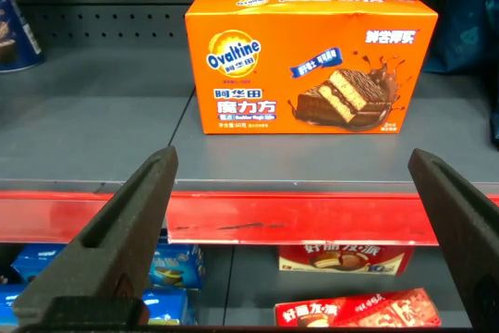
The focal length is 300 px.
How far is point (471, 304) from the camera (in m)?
0.08
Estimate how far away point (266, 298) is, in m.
0.57
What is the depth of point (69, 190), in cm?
22.5
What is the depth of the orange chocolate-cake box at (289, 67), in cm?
24.4
